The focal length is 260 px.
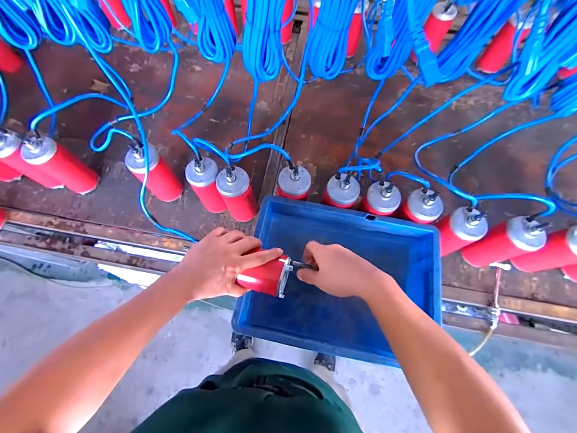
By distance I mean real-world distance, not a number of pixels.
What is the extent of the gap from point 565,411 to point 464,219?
56.73 inches

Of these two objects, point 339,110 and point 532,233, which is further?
point 339,110

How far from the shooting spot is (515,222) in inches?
21.66

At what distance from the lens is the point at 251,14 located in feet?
1.36

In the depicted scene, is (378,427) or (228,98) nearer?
(228,98)

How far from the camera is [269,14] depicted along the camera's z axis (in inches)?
15.95

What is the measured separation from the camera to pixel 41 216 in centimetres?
71.3

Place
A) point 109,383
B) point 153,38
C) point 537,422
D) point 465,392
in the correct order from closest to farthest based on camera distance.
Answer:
1. point 465,392
2. point 109,383
3. point 153,38
4. point 537,422

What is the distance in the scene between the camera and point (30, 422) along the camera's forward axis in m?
0.28

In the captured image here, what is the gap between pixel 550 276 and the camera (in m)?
0.66

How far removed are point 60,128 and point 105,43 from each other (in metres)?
0.44

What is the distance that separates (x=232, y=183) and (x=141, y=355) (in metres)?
1.18

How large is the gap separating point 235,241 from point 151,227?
0.36 m

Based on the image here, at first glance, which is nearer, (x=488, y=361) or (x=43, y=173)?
(x=43, y=173)

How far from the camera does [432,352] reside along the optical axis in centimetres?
30.7

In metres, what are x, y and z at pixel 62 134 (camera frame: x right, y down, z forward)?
(-0.706, -0.257, 0.802)

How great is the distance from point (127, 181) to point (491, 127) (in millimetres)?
1155

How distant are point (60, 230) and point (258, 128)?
2.106ft

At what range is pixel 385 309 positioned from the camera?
0.35 meters

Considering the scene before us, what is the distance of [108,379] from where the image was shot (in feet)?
1.07

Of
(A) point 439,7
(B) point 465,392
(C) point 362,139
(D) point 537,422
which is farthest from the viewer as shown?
(D) point 537,422

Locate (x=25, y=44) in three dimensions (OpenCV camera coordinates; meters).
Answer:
(-0.541, -0.355, 0.527)

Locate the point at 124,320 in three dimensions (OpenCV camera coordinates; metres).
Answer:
(-0.224, 0.141, 0.349)
